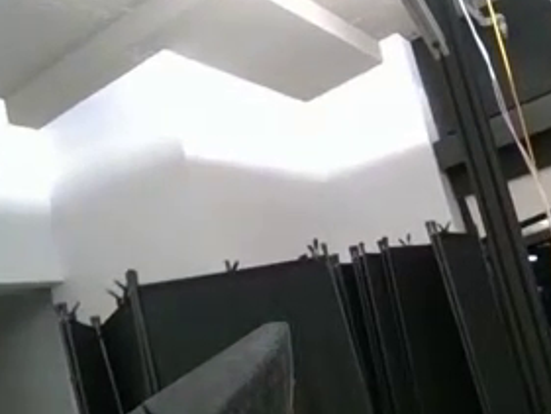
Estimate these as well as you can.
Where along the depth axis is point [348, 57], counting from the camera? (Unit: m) 3.650m from the camera.
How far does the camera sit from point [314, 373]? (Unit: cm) Around 253.2cm.
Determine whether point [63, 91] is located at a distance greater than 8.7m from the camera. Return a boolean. False
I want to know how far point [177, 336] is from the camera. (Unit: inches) About 93.4in from the camera.
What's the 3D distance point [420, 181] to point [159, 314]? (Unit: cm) roughly 166.1cm
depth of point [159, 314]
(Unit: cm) 237.0cm.
